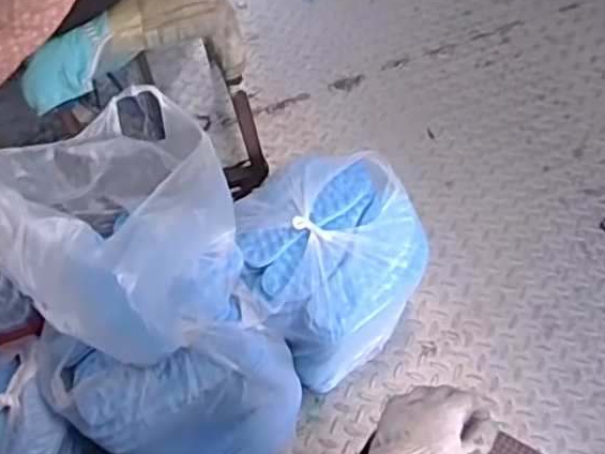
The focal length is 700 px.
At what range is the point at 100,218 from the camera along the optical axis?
110.4 cm

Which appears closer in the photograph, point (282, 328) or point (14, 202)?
point (14, 202)

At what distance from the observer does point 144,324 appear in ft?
2.89

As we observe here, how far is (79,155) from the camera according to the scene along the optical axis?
1.04 metres

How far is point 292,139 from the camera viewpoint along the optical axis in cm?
147.5

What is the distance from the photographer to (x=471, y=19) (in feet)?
5.52

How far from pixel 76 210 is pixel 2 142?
49.0cm

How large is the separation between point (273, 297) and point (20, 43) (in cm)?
47.8

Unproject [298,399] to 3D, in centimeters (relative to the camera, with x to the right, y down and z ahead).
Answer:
(-0.7, 28.4, 114.9)

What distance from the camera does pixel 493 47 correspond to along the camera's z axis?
1627mm

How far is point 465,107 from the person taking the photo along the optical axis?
152.7 centimetres

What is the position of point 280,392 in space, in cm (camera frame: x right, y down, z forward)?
(-3.5, 25.5, 108.0)

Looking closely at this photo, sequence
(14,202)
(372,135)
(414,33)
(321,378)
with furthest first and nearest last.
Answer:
(414,33) → (372,135) → (321,378) → (14,202)

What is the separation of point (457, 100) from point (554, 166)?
0.25m

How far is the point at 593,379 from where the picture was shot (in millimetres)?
1229

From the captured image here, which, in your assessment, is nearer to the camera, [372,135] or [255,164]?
[255,164]

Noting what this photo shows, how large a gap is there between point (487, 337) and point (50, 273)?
0.76 m

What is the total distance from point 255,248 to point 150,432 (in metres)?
0.30

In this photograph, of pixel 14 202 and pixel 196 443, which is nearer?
pixel 14 202

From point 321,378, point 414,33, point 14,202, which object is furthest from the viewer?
point 414,33

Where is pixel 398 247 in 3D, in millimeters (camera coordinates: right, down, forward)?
(146, 32, 1066)

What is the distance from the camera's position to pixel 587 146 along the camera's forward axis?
4.890 ft

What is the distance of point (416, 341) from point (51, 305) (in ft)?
2.11
